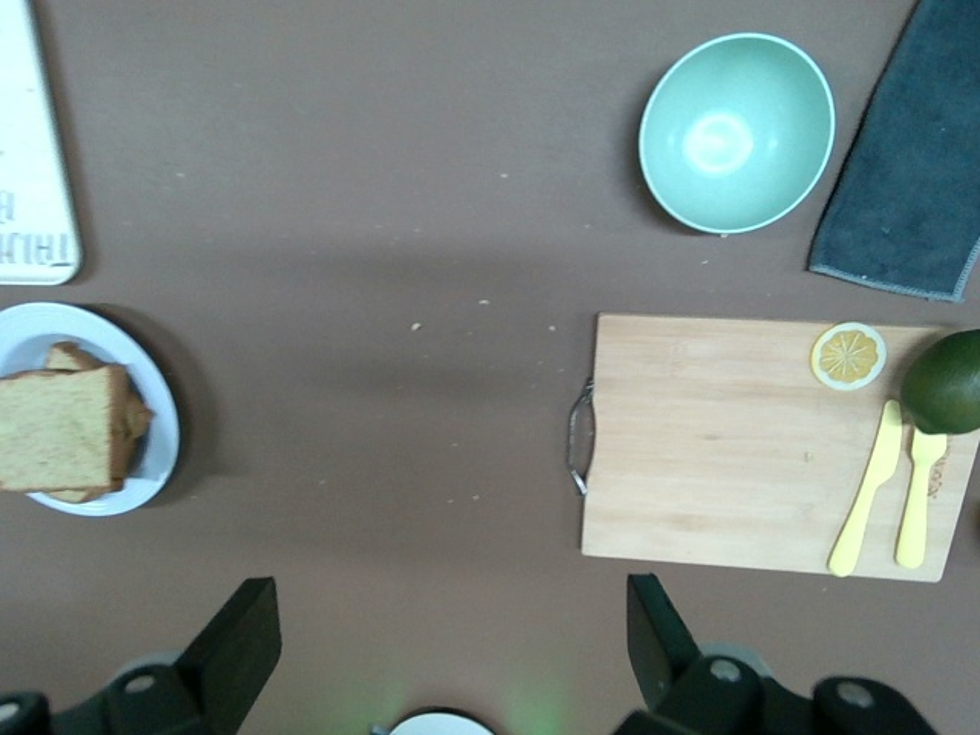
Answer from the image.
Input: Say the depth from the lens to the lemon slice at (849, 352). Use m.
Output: 0.489 meters
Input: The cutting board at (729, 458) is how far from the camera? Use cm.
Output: 52.8 centimeters
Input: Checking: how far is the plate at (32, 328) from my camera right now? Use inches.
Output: 21.7 inches
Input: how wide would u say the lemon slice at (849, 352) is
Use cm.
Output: 6.0 centimeters
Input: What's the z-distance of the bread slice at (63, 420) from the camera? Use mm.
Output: 531 millimeters
